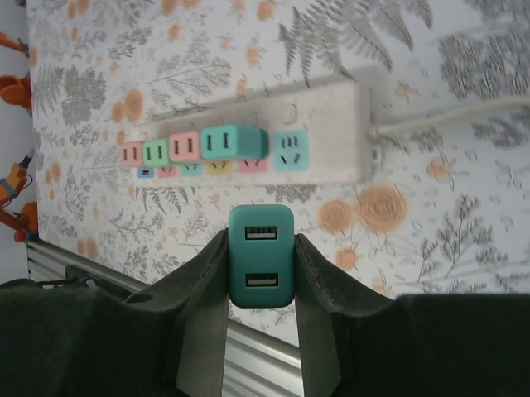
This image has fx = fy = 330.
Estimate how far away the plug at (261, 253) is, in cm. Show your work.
True span ≈ 3.9 cm
Edges: (261, 204), (261, 308)
Span in pixels = 308 − 204 = 104 px
Distance from the camera = focal length × true span / span in pixels = 330 × 3.9 / 104 = 12.4 cm
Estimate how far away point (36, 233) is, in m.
0.755
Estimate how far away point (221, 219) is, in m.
0.373
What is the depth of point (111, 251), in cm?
52.3
